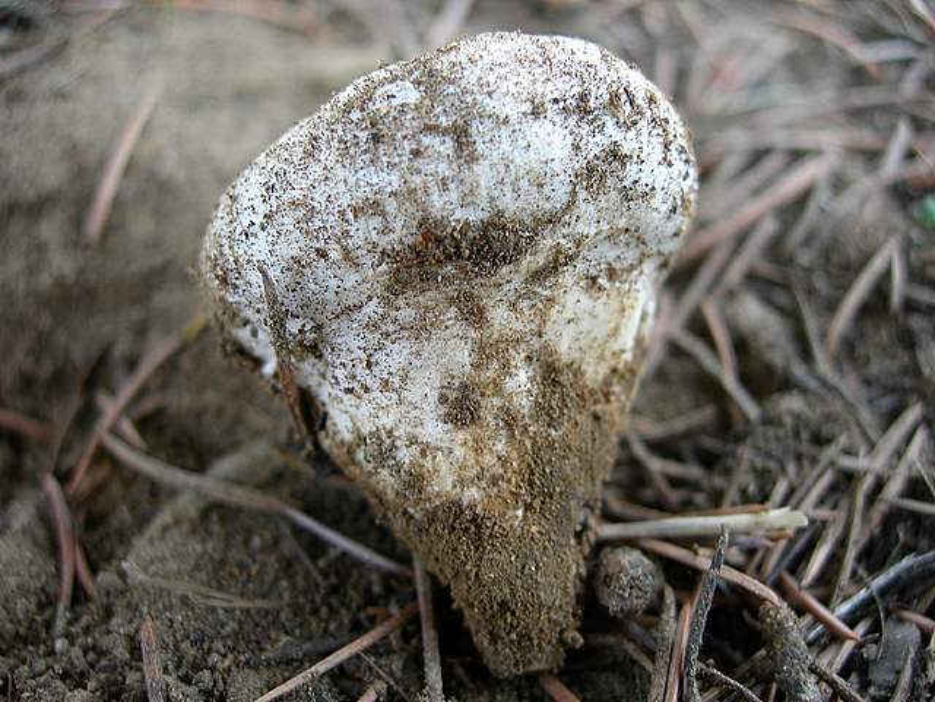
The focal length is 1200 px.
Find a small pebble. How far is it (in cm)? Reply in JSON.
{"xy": [626, 581], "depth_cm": 11.6}
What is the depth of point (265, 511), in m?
0.13
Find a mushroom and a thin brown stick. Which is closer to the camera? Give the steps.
Mushroom: at (468, 304), depth: about 10.9 cm
Thin brown stick: at (243, 502), depth: about 13.0 cm
Comparison: 10.9 < 13.0
Closer: mushroom
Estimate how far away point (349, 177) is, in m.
0.10
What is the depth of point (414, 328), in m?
0.11
